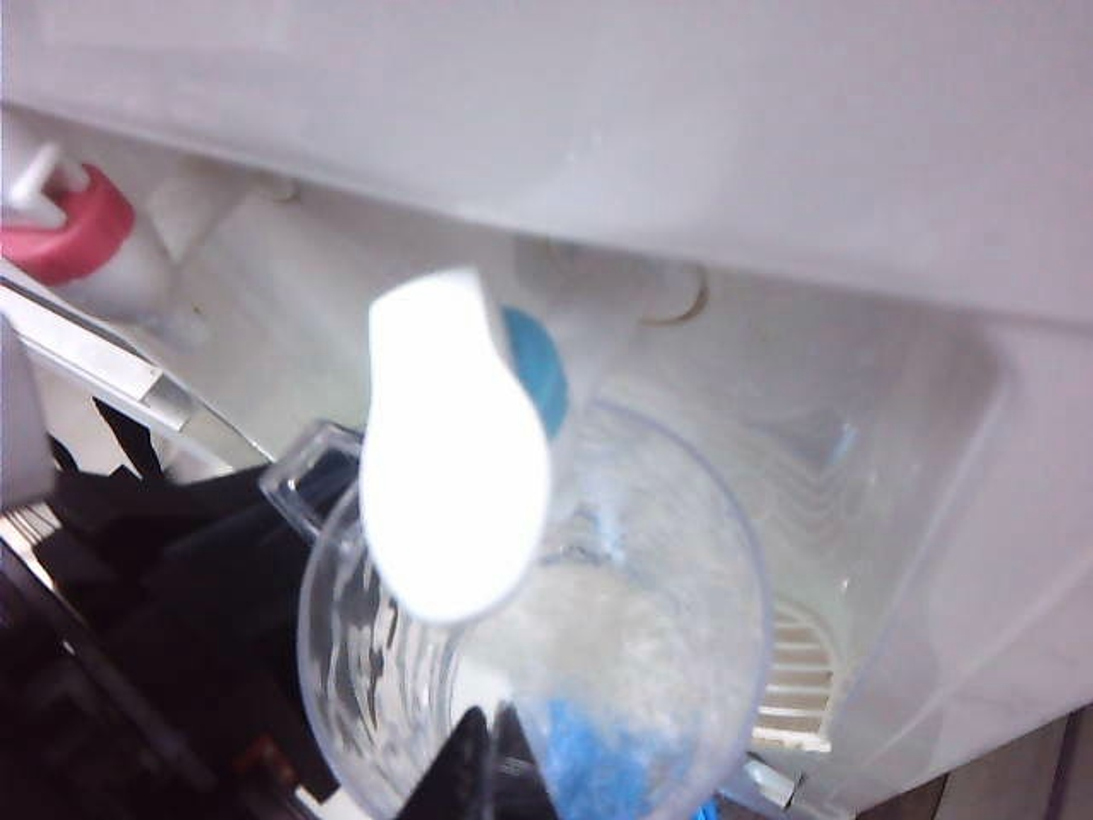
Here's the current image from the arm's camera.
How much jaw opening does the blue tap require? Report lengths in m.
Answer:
0.020 m.
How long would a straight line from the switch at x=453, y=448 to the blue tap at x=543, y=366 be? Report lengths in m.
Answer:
0.035 m.
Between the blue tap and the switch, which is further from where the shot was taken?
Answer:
The blue tap.
